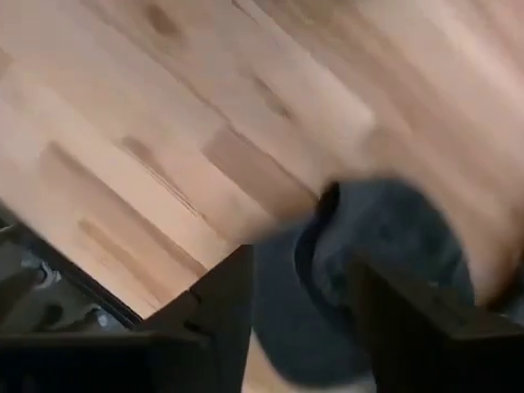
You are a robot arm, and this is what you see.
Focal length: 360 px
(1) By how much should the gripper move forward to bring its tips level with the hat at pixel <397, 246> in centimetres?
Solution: 19.9 centimetres
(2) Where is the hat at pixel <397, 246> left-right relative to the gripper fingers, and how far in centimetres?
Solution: right 10.6 centimetres
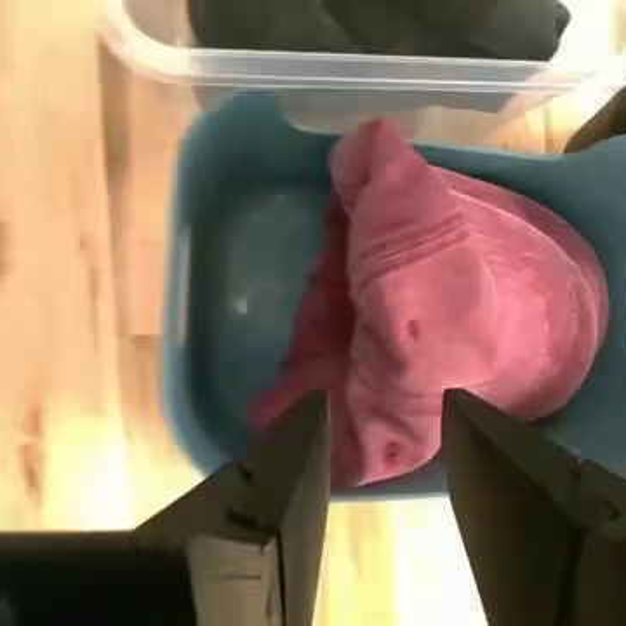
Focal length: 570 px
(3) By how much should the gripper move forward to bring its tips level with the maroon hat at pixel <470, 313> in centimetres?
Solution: 14.6 centimetres
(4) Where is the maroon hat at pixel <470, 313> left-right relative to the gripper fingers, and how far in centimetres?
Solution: right 4.8 centimetres
